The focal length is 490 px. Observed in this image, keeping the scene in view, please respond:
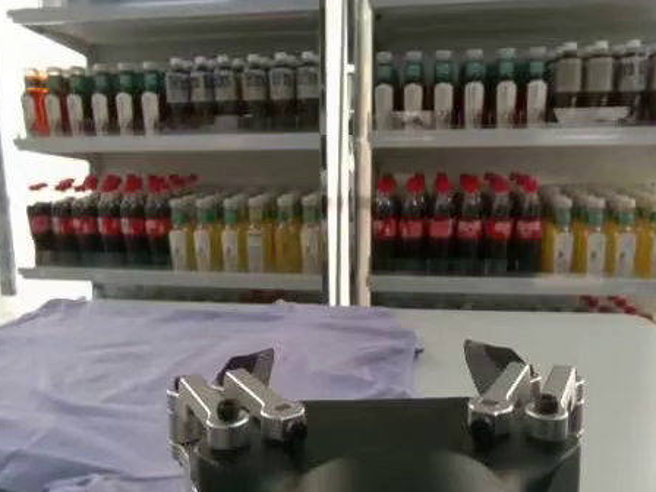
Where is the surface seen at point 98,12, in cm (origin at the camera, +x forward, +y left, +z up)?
(85.6, 38.9, 39.8)

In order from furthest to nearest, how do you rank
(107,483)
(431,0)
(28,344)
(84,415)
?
(431,0), (28,344), (84,415), (107,483)

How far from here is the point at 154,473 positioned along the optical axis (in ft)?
1.002

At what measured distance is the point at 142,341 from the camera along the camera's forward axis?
0.464 metres

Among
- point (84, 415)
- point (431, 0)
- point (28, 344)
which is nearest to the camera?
point (84, 415)

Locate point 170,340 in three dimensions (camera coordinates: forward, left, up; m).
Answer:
(0.463, 0.146, -0.088)

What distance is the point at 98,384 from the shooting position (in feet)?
1.289

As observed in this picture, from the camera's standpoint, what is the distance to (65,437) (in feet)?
1.085

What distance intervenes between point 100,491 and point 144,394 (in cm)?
9.8

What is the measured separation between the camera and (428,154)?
876mm

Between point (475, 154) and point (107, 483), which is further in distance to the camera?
point (475, 154)

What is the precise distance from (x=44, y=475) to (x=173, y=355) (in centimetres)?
15.4

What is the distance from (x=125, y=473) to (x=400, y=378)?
0.691 feet

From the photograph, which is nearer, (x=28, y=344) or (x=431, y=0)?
(x=28, y=344)

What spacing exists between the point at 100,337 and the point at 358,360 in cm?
24.5

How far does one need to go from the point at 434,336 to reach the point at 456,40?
0.625 metres

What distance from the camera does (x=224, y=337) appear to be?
0.467 meters

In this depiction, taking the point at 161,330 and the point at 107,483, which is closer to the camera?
the point at 107,483

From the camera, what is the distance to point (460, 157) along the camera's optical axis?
2.880ft

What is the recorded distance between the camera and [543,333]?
0.477m

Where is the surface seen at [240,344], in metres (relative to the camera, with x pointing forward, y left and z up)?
(0.455, 0.080, -0.092)

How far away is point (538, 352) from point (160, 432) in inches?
12.98

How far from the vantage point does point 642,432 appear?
33.1cm
